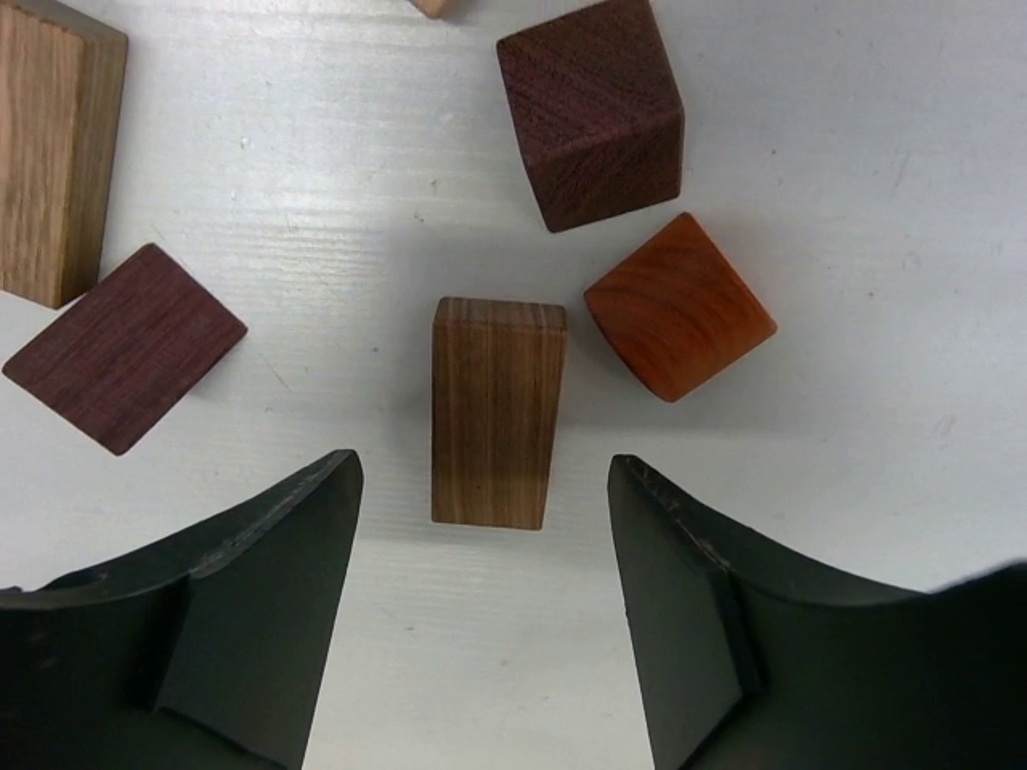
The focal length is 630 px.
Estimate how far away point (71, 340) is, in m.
0.14
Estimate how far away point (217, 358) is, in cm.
15.2
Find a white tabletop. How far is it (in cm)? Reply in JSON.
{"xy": [899, 193], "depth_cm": 13.4}
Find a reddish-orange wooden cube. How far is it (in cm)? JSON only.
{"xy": [682, 310], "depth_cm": 13.3}
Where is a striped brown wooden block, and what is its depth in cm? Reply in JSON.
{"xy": [499, 409], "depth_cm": 14.5}
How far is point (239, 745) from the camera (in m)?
0.09
